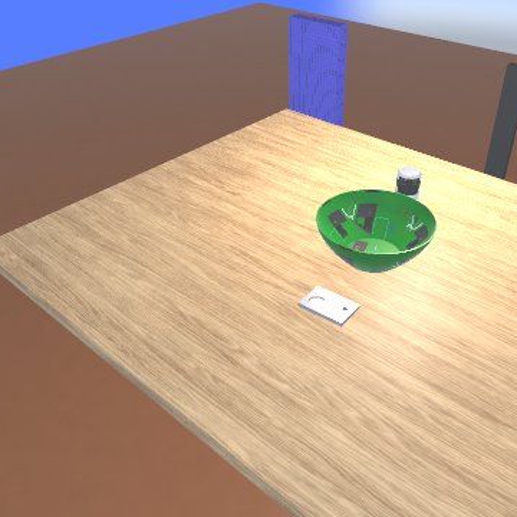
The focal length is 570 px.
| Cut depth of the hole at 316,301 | 4 mm |
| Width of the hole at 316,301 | 32 mm |
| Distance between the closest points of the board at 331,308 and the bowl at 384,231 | 71 mm |
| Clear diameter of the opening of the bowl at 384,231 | 241 mm |
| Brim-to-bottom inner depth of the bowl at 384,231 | 90 mm |
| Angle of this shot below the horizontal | 36 deg |
